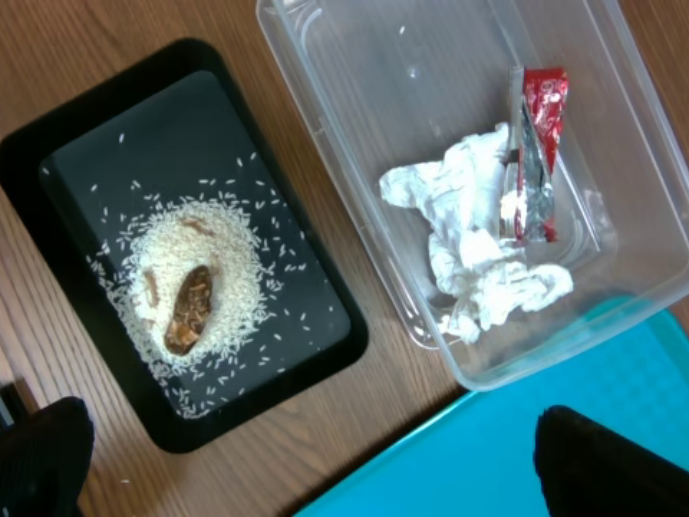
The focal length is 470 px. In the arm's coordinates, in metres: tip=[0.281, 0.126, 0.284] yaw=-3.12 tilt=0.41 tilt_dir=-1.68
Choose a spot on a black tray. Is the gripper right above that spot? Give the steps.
Black tray: pixel (168, 105)
Spot straight below the gripper: (294, 283)
Gap right in the picture ≈ -0.101 m
Gap up in the picture ≈ 0.141 m
Picture right, in the arm's axes = (cos(yaw), sin(yaw)) = (cos(-3.12), sin(-3.12)) = (-1.000, -0.022)
Picture up, in the arm's axes = (-sin(yaw), cos(yaw)) = (0.022, -1.000)
Move = gap right · picture right + gap up · picture up = -0.101 · (-1.000, -0.022) + 0.141 · (0.022, -1.000) = (0.104, -0.139) m
Goal = tip + move = (0.281, 0.126) + (0.104, -0.139) = (0.385, -0.013) m
Length of the move = √(0.104² + (-0.139)²) = 0.174 m
Lined up (within 0.02 m)? 0.174 ≥ 0.02, so no
